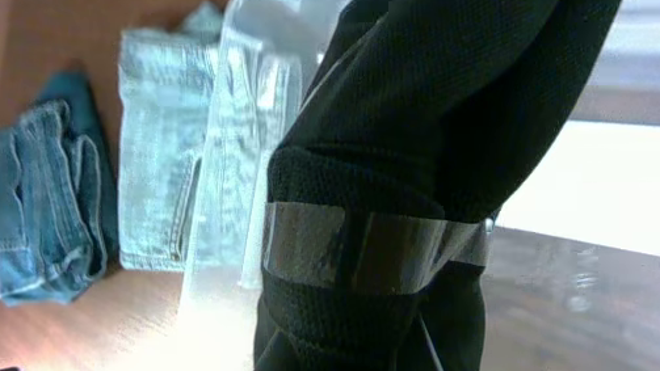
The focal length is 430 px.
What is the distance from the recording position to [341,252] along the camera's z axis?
65 millimetres

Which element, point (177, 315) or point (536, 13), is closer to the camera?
point (536, 13)

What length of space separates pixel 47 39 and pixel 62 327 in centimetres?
39.9

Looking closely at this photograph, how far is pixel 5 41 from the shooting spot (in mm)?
648

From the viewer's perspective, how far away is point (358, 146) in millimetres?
70

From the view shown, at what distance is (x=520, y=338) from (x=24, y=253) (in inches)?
21.85

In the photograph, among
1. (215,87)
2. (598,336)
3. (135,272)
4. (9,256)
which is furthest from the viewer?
(9,256)

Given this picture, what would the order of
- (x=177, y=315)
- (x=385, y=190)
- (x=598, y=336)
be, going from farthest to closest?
(x=177, y=315) → (x=598, y=336) → (x=385, y=190)

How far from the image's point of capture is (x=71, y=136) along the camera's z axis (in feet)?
1.59

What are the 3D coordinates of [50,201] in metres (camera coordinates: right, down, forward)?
(-0.321, 0.018, 0.479)

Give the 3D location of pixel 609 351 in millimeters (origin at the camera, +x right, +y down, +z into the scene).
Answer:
(166, 99, 258)

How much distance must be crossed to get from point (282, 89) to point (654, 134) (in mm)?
261

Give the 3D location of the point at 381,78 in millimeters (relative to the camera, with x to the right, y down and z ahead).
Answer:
(8, -18, 70)

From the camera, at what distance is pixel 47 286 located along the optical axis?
1.620 ft

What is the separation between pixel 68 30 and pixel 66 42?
0.054ft

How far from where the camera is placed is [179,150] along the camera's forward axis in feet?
1.33

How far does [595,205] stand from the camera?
262 mm

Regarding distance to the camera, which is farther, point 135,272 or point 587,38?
point 135,272

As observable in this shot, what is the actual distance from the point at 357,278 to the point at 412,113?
0.03 meters

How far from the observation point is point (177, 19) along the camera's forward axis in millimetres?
460

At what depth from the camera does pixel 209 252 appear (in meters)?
0.37

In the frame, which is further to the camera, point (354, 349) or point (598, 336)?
point (598, 336)
